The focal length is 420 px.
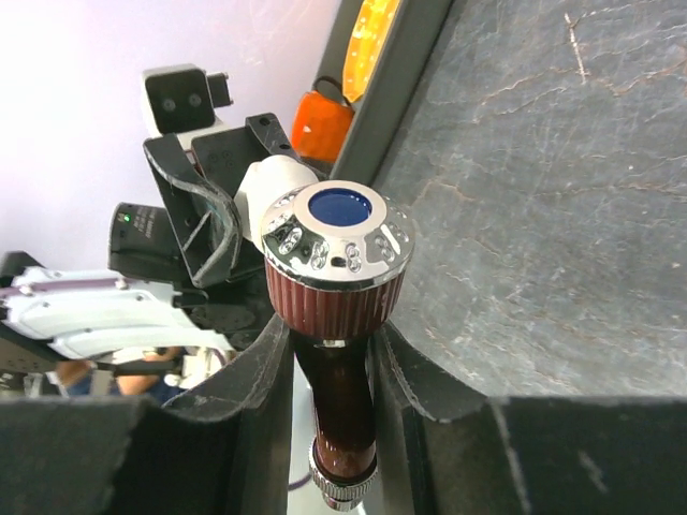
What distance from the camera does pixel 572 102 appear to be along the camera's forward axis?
28.2cm

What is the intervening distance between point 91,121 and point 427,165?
0.52 metres

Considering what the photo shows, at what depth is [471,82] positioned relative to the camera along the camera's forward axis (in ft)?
1.28

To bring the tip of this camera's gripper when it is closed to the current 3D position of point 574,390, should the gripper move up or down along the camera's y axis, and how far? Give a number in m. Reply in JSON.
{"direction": "down", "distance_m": 0.056}

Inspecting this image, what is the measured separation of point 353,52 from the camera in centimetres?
61.4

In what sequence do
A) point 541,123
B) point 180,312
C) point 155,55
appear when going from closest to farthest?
point 541,123, point 180,312, point 155,55

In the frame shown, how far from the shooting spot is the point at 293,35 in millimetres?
648

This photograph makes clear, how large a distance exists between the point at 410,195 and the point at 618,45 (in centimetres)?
22.9

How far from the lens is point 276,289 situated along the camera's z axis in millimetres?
106

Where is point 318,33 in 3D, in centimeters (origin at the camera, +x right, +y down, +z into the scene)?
(-3.6, -35.3, 65.5)

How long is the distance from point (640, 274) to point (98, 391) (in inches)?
25.68

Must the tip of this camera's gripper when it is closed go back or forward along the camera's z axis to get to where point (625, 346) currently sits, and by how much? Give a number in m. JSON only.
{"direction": "forward", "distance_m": 0.072}

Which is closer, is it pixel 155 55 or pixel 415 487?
pixel 415 487

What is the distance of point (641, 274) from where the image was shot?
22.0cm

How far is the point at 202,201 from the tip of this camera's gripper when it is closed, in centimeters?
12.3

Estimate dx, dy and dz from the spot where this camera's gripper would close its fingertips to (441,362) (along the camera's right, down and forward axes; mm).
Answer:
(87, 67, 206)

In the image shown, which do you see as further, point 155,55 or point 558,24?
point 155,55

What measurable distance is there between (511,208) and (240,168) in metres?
0.20

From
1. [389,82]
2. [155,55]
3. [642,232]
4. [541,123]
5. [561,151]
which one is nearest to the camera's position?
[642,232]

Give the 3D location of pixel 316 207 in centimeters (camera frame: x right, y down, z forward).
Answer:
(-0.6, -1.3, 10.7)

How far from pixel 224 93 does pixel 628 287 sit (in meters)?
0.29

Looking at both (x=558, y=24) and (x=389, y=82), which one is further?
(x=389, y=82)

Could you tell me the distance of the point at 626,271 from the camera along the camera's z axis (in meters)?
0.23

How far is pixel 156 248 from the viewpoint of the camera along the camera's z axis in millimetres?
330

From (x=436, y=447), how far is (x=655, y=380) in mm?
215

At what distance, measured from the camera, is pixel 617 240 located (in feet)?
0.77

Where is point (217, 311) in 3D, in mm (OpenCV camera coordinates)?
(-116, 50, 392)
